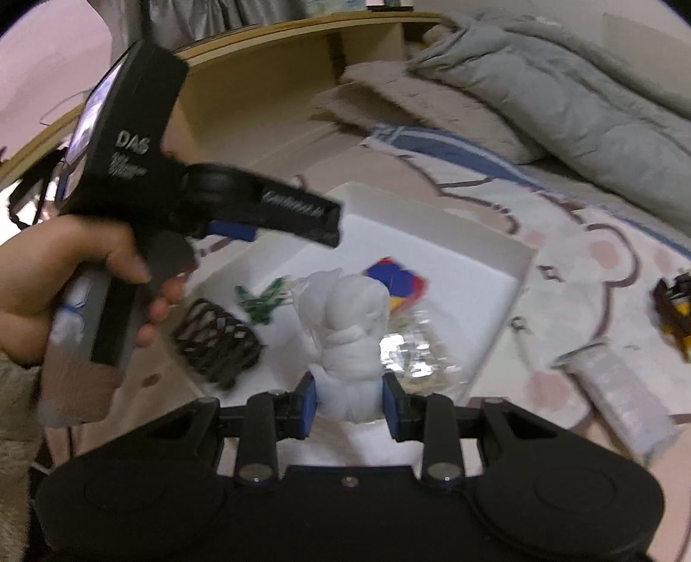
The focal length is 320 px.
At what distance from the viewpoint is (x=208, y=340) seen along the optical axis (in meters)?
0.275

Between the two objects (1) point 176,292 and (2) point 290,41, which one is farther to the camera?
(2) point 290,41

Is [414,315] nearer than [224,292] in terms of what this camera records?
Yes

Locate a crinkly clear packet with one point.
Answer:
(414, 350)

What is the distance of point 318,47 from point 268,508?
1138mm

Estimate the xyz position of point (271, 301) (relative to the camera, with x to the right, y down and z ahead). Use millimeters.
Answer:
(-84, -1, 328)

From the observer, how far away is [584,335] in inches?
10.48

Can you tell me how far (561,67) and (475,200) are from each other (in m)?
0.447

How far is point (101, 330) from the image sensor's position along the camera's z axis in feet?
0.373

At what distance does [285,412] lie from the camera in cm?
9.9

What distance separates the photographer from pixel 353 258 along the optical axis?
0.388m

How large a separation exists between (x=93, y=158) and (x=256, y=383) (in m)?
0.239

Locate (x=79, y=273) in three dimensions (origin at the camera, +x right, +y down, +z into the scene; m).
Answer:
(-0.120, -0.012, 0.104)

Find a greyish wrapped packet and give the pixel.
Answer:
(622,402)

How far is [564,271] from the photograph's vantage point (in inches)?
12.87

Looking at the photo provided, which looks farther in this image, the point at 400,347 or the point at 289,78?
the point at 289,78

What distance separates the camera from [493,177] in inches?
18.25

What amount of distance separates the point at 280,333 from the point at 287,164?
0.430m

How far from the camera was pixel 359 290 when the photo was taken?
0.426 feet
